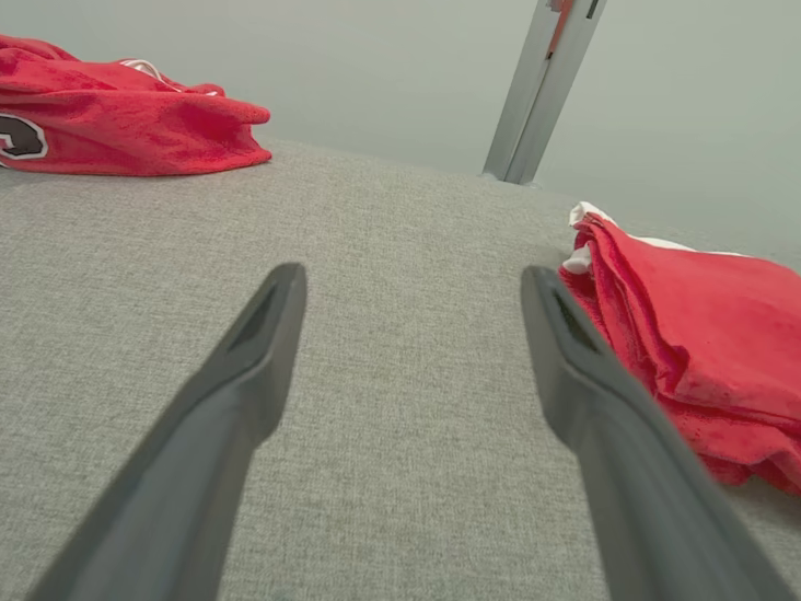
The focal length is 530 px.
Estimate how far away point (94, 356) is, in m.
0.207
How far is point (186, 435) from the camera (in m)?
0.067
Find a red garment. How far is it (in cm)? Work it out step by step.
Pixel: (44, 113)
Opposite edges: (65, 172), (87, 62)
Apparent size = sqrt((87 - 65)^2 + (172 - 62)^2) = 112 px
True size: about 6.4 cm
Distance = focal length * true size / apparent size = 530 * 6.4 / 112 = 30.3 cm
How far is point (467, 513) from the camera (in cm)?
18.7
